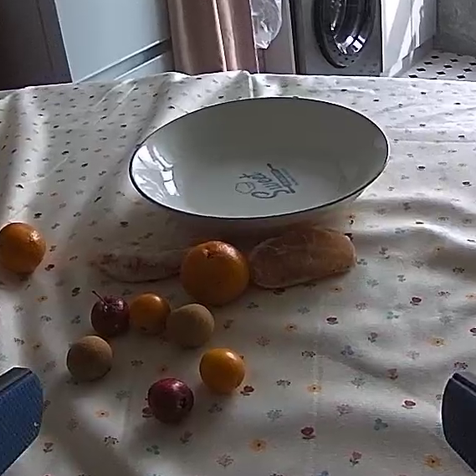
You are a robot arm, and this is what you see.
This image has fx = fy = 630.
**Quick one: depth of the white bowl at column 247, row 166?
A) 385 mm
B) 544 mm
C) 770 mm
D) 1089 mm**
B) 544 mm

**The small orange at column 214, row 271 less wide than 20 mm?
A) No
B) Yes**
A) No

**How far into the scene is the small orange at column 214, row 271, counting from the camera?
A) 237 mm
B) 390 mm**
B) 390 mm

